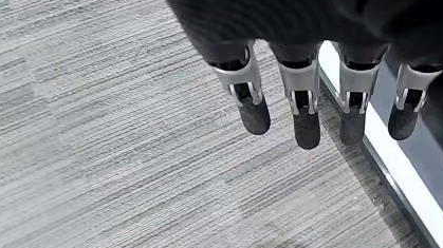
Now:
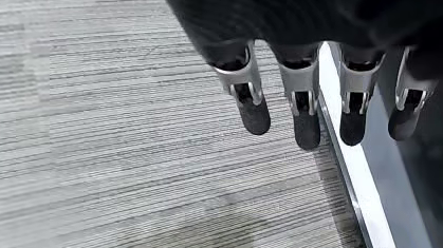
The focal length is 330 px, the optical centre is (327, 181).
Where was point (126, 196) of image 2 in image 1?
[152, 185]
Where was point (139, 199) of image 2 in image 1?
[164, 185]
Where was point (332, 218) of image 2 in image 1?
[345, 163]
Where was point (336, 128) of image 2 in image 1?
[321, 66]
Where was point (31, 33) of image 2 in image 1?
[32, 63]
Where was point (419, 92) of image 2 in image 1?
on the gripper
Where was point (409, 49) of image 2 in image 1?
on the gripper
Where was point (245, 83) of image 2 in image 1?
on the gripper
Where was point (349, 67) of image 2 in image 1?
on the gripper
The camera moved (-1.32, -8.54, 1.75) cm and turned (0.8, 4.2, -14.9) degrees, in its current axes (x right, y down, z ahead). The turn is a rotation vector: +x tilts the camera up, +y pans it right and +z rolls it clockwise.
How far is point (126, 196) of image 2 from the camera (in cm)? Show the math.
Match in image 1: (152, 185)
Lens distortion: small
Corrected for the turn = (152, 185) rotated by (-0.8, -4.2, 14.9) degrees = (125, 140)
Parallax in y = 140 - 196 = -56 px
Pixels from centre = 140 - 181 = -41 px
Depth = (focal length · move down - pixels from centre · move ahead) / parallax = (330 · (-8.54) - (-41) · 1.75) / (-56) = (-2818.2 - (-71.75)) / (-56) = -2746.45 / (-56) = 49.0 cm
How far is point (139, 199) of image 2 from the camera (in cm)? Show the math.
Match in image 1: (164, 185)
Lens distortion: small
Corrected for the turn = (164, 185) rotated by (-0.8, -4.2, 14.9) degrees = (137, 143)
Parallax in y = 143 - 199 = -56 px
Pixels from centre = 143 - 181 = -38 px
Depth = (focal length · move down - pixels from centre · move ahead) / parallax = (330 · (-8.54) - (-38) · 1.75) / (-56) = (-2818.2 - (-66.5)) / (-56) = -2751.7 / (-56) = 49.1 cm
